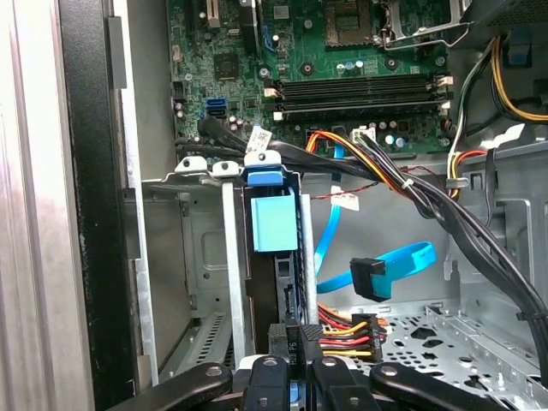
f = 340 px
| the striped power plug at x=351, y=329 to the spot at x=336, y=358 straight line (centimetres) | 6 |
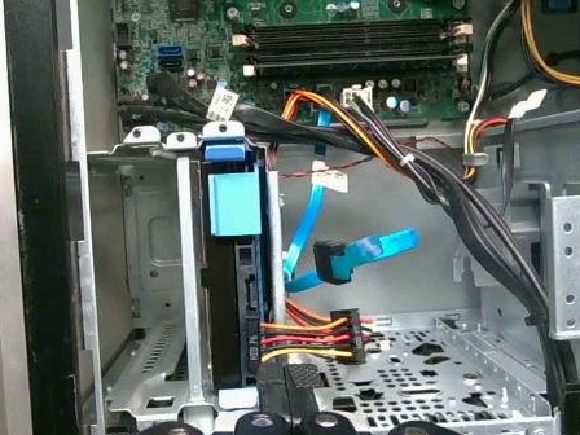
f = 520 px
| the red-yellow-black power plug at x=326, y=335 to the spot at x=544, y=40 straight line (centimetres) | 28 |
